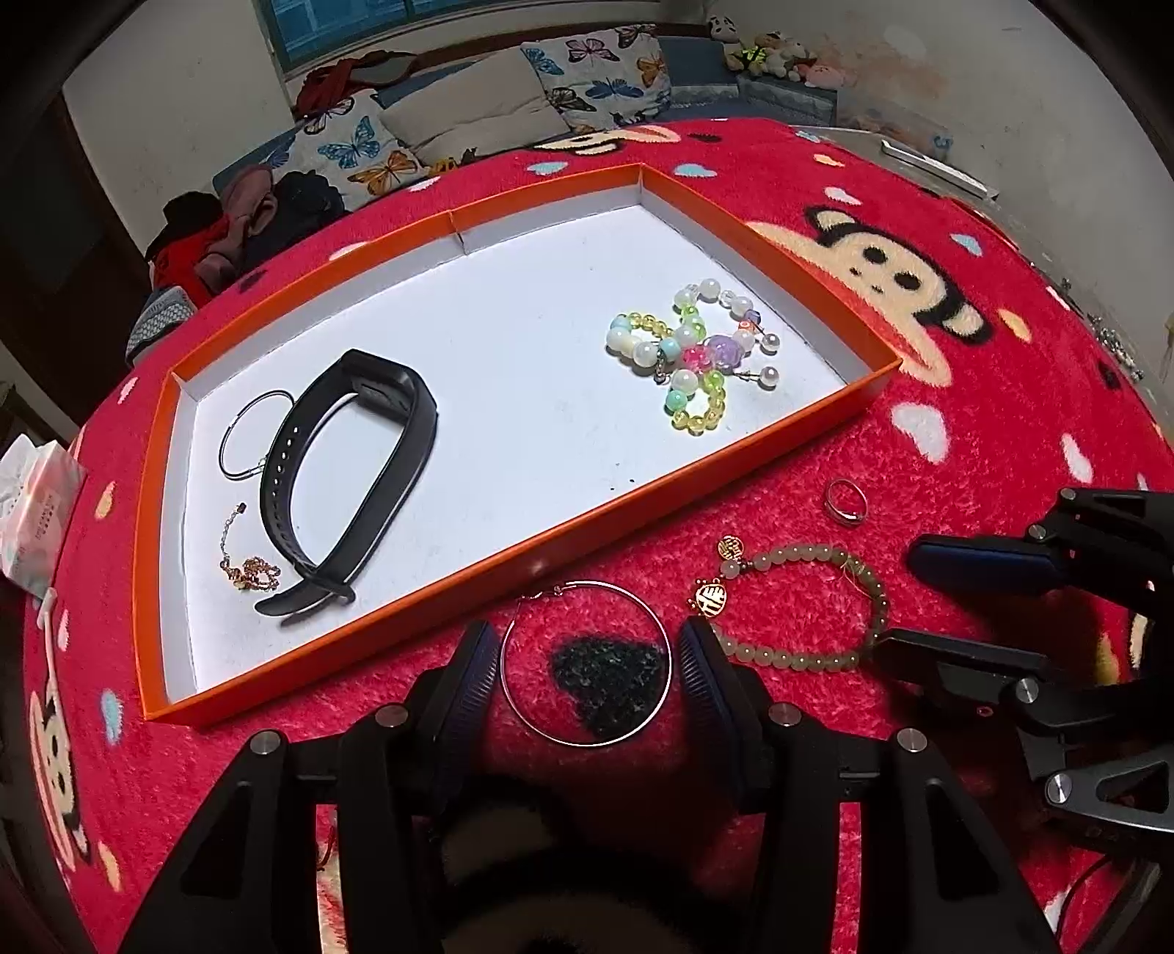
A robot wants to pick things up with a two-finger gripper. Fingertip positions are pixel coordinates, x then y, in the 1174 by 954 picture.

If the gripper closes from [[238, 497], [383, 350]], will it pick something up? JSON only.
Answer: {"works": false, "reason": "slips"}

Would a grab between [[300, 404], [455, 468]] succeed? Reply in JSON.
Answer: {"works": true}

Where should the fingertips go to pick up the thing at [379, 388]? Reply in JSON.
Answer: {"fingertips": [[274, 558], [438, 387]]}

